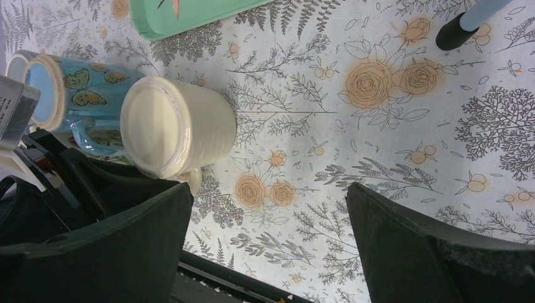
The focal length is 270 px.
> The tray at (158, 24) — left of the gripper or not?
Yes.
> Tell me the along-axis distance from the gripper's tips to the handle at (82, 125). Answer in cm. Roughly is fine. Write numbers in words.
Fourteen centimetres.
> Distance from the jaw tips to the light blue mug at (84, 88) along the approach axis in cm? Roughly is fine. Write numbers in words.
Seventeen centimetres.
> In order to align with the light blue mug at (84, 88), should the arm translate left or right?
Left.
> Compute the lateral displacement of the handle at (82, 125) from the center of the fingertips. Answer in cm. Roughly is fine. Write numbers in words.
Twenty-one centimetres left.
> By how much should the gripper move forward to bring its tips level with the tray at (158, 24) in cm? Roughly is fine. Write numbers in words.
Twenty-seven centimetres.
